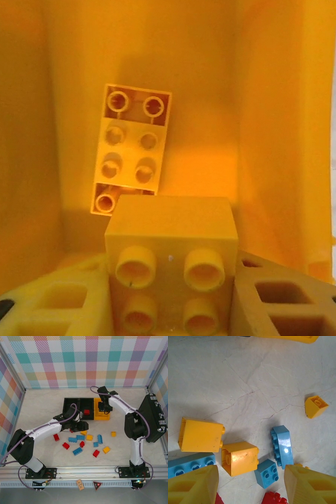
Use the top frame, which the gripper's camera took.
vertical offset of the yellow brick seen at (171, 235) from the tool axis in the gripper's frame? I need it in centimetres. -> 2.6 cm up
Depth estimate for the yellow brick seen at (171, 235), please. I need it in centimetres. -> approx. 6.8 cm
